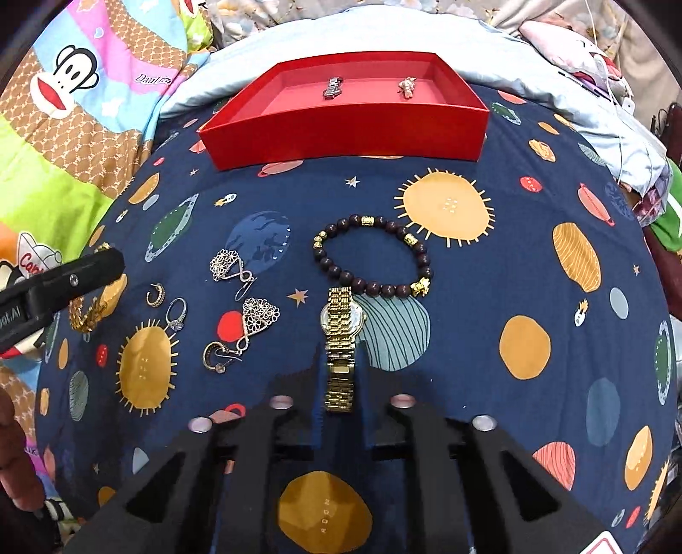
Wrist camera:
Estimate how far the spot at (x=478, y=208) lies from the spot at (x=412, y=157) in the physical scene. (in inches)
About 2.7in.
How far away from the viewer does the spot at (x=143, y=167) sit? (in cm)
About 29.5cm.
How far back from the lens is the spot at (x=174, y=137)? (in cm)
Maybe 32.5cm.
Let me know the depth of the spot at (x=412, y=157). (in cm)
Depth: 19.2cm.
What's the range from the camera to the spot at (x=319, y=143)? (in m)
That's 0.192m.
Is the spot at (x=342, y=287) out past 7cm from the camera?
Yes.
